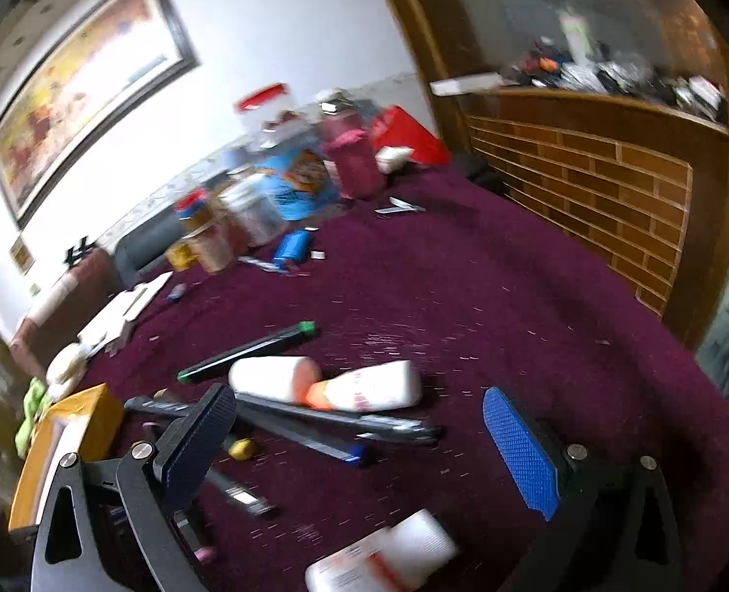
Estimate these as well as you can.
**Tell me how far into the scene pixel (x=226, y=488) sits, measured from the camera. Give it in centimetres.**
Roughly 15.2 cm.

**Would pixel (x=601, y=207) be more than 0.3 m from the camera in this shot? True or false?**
true

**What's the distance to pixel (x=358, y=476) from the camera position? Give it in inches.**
5.7 in.

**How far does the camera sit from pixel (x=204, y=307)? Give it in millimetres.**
Around 377 mm.

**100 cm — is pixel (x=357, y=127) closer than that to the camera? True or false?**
true

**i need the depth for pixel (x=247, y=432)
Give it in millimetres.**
Roughly 191 mm.

